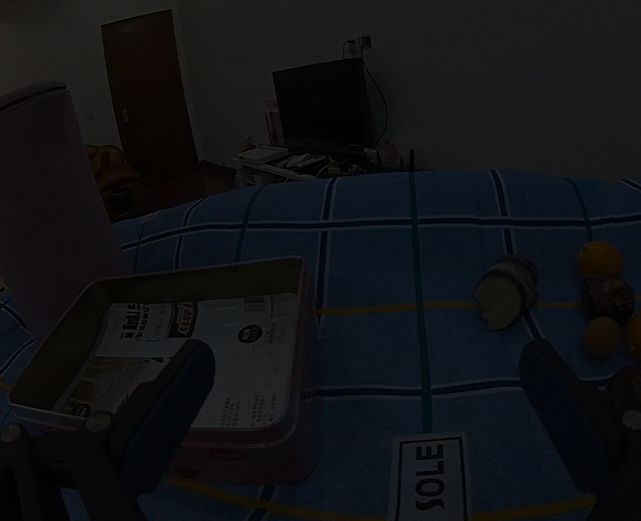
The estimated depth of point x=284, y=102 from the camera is 207 centimetres.
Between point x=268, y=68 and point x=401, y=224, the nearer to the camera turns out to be point x=401, y=224.
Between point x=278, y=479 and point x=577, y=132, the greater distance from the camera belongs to point x=577, y=132.
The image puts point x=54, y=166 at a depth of 24 centimetres.
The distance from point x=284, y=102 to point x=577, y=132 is 164 centimetres.
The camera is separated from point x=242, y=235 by 34 centimetres.
